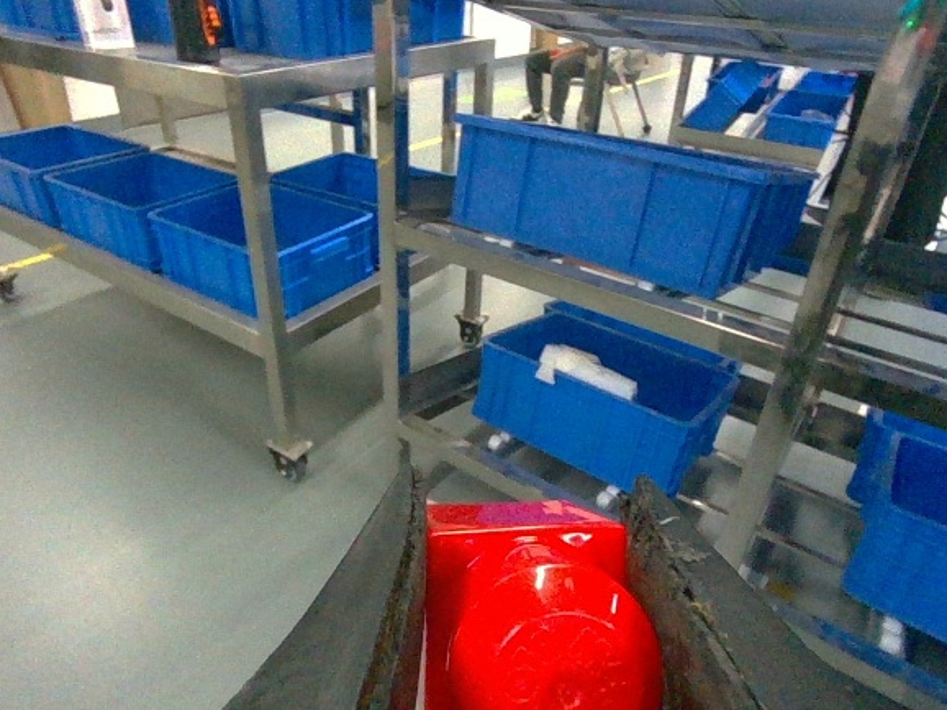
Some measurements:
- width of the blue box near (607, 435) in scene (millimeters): 420
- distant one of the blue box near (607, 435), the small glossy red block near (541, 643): blue box
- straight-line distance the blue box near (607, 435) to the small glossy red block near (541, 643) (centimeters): 111.9
